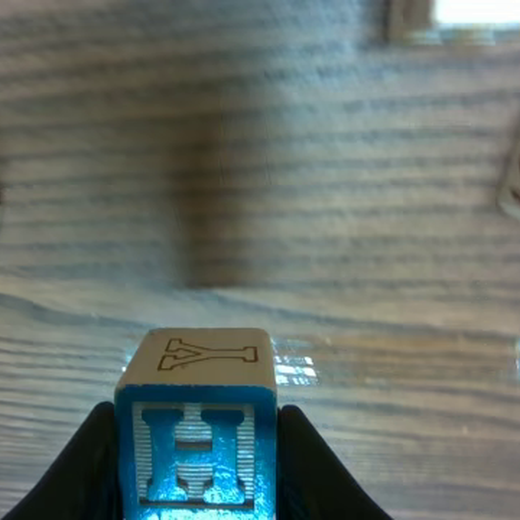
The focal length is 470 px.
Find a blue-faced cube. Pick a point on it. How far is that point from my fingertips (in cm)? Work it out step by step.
Where the fingertips would meet: pixel (212, 430), depth ≈ 9.5 cm
Blue-faced cube: pixel (197, 384), depth ≈ 8.2 cm
Ahead = object depth - fingertip depth = 8.2 - 9.5 = -1.3 cm
Right of the fingertips ≈ -0.3 cm
Down from the fingertips ≈ -1.3 cm
Straight-line distance = √(ahead² + right² + down²) = √((-1.3)² + (-0.3)² + (-1.3)²) = 1.9 cm
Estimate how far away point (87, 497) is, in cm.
6.6
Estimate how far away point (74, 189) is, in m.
0.14
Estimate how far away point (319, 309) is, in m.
0.15
